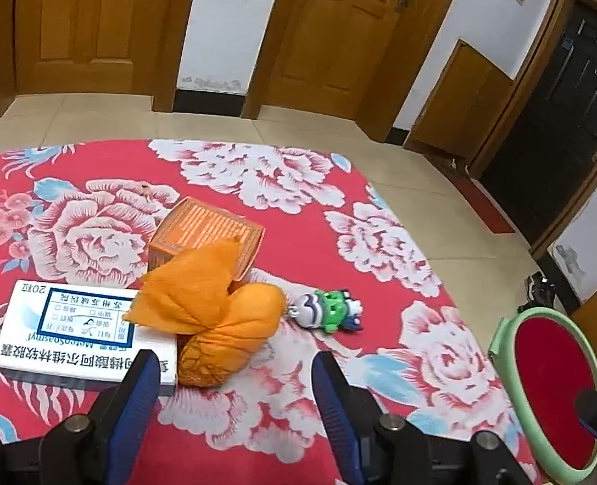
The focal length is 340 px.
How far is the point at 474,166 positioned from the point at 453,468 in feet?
9.250

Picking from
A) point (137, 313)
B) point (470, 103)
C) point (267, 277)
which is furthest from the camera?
point (470, 103)

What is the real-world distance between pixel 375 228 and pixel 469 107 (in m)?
2.321

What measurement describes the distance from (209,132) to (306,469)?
1490mm

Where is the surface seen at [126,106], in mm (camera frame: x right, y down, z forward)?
(-806, -690, 1404)

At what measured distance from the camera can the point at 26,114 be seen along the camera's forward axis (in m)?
1.125

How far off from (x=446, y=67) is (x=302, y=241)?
212.4cm

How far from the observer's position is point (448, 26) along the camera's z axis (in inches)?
62.10

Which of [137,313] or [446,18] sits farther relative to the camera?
[446,18]

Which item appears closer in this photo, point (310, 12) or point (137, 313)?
point (137, 313)

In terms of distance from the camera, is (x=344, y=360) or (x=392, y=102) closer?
(x=344, y=360)

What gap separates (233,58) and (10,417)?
162.5 cm

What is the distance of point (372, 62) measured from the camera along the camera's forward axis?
192.0cm

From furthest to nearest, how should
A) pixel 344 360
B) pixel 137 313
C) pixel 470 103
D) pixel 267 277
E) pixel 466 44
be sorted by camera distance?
1. pixel 470 103
2. pixel 466 44
3. pixel 267 277
4. pixel 344 360
5. pixel 137 313

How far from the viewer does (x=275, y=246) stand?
0.790 feet

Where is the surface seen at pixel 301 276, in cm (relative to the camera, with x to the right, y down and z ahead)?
(0.2, 2.3, 22.9)

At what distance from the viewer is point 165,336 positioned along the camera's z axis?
0.142 m

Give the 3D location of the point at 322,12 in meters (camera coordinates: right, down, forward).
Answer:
(0.186, -1.258, 1.548)

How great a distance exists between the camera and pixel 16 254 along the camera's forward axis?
0.509 ft

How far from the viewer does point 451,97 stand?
196.5cm

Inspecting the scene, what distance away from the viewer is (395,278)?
0.870ft

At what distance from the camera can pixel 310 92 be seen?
1.927 m

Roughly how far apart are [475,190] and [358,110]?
1.047m
